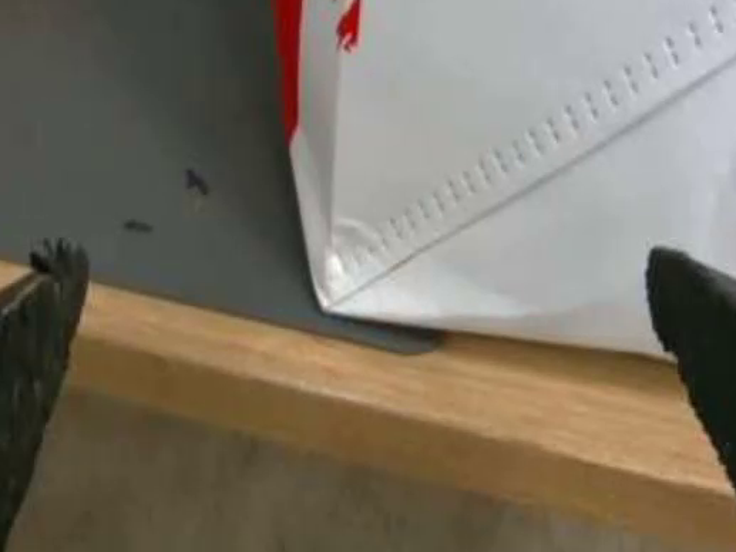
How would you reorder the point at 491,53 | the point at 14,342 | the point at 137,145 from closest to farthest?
the point at 14,342 → the point at 491,53 → the point at 137,145

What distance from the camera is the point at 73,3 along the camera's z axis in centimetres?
31.8

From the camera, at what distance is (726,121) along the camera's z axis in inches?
6.89

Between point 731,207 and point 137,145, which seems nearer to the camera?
point 731,207

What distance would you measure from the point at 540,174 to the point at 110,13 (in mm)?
222

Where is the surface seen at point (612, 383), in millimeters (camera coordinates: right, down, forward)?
(76, 25, 223)

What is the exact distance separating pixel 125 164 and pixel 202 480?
0.858 metres

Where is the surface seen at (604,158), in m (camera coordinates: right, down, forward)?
(0.061, -0.023, 0.184)

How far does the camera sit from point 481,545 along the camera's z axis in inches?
41.74

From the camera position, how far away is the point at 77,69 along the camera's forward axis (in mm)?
289

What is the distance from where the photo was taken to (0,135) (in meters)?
0.259

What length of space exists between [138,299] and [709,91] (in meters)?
0.170

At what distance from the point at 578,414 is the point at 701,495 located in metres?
0.037

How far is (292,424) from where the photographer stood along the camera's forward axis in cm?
21.7

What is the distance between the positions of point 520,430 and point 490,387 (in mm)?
14

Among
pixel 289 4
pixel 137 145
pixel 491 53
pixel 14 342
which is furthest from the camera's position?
pixel 137 145

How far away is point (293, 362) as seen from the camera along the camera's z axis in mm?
214

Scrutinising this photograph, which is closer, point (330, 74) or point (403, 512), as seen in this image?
point (330, 74)

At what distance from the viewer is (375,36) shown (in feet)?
0.605

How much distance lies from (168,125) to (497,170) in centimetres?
14.5

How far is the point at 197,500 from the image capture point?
1037mm

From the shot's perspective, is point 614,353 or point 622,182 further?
point 614,353

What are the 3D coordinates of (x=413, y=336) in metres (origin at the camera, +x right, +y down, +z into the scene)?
(0.014, 0.015, 0.222)
